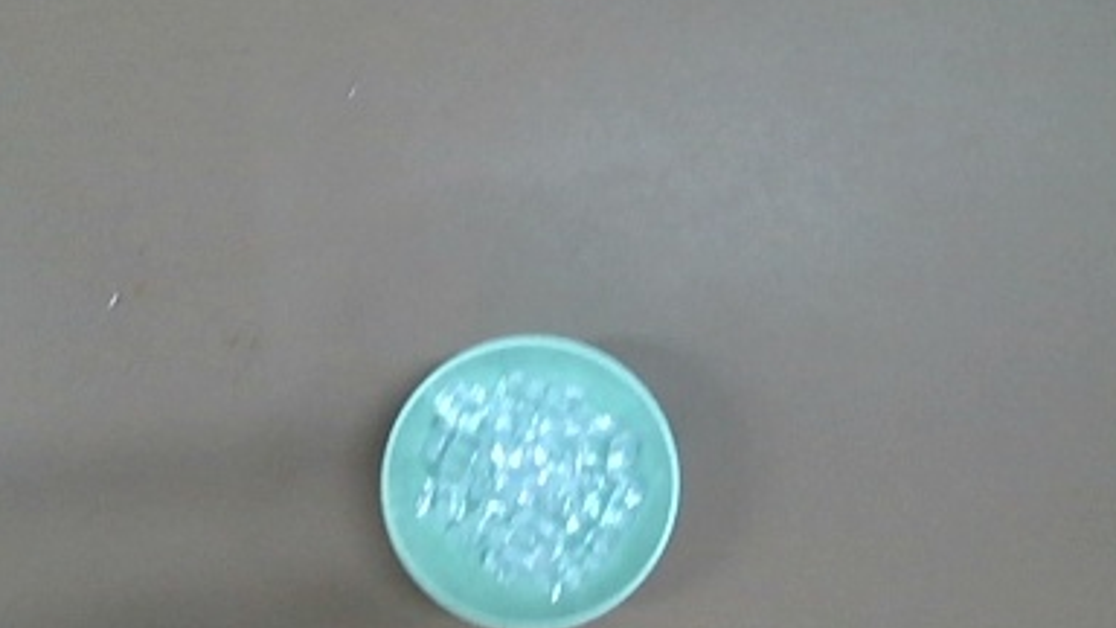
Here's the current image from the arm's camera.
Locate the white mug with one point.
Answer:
This image doesn't seem to have a white mug in it.
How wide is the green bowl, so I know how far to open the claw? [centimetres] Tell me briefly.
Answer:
13.9 cm wide.
